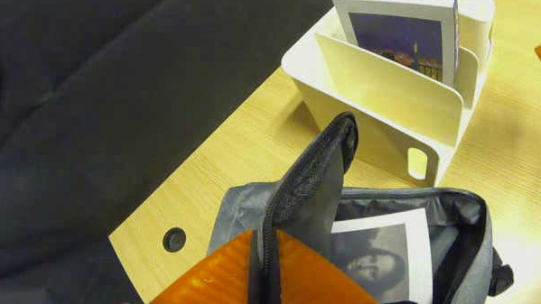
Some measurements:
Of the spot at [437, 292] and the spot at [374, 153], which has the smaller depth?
spot at [437, 292]
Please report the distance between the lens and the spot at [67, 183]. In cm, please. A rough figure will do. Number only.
41
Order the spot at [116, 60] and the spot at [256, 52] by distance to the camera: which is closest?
spot at [116, 60]
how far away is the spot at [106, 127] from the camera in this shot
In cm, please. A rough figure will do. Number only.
41
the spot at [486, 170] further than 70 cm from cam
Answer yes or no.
No.
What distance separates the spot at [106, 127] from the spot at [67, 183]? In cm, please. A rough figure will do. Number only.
14
